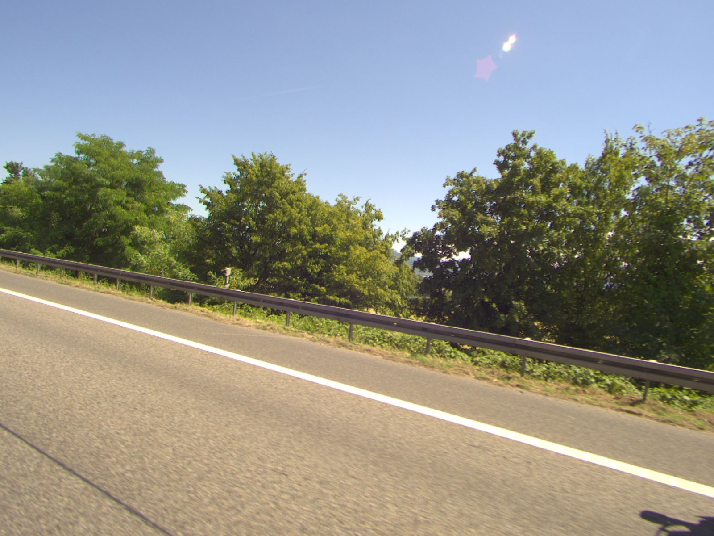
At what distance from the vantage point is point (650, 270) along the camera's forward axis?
1231cm

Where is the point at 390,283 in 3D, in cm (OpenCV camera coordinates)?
(148, 67, 1947)

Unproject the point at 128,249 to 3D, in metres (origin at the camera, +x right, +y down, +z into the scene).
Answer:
(-13.10, -1.05, 25.29)

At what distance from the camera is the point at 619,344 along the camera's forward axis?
42.2ft

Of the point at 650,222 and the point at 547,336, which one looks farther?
the point at 547,336

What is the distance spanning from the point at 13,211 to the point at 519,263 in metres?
30.2

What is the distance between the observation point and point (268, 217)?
59.5 ft

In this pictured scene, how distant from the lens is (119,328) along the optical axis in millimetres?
8575

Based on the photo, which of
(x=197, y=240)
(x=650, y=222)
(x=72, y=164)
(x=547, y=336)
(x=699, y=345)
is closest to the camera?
(x=699, y=345)

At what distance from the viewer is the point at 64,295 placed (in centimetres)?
1287

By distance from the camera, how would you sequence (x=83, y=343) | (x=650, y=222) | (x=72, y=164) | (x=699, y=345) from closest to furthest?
(x=83, y=343) → (x=699, y=345) → (x=650, y=222) → (x=72, y=164)

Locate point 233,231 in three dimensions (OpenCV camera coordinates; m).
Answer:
(-5.05, -1.43, 18.07)

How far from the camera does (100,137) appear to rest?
26.5 m

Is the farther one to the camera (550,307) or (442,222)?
(442,222)

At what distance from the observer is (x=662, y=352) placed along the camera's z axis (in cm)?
1098

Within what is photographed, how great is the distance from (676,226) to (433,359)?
26.6ft

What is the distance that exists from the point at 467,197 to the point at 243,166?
920 centimetres

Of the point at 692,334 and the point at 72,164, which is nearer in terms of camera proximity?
the point at 692,334

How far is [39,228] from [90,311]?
23448mm

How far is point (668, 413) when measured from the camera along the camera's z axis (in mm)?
7105

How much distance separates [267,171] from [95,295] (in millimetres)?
7744

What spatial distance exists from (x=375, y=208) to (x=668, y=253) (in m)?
12.8

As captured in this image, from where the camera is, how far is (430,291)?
556 inches
